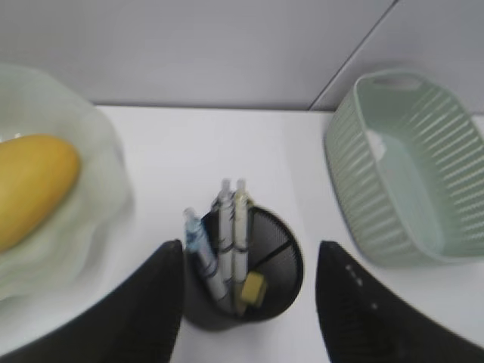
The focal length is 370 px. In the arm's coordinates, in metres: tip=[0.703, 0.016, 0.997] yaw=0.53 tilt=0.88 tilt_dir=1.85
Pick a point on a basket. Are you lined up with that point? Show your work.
Basket: at (404, 145)
Where the gripper would land if lowered vertically: (168, 322)
Error right in the picture ≈ 0.285 m
Error up in the picture ≈ 0.226 m
Picture right, in the arm's axes = (cos(yaw), sin(yaw)) = (cos(0.53), sin(0.53)) = (0.863, 0.506)
Picture up, in the arm's axes = (-sin(yaw), cos(yaw)) = (-0.506, 0.863)
Move = error right × picture right + error up × picture up = 0.285 × (0.863, 0.506) + 0.226 × (-0.506, 0.863) = (0.132, 0.339) m
Goal = tip + move = (0.703, 0.016) + (0.132, 0.339) = (0.835, 0.355) m
Length of the move = √(0.132² + 0.339²) = 0.364 m
Lined up (within 0.02 m)? 0.364 ≥ 0.02, so no
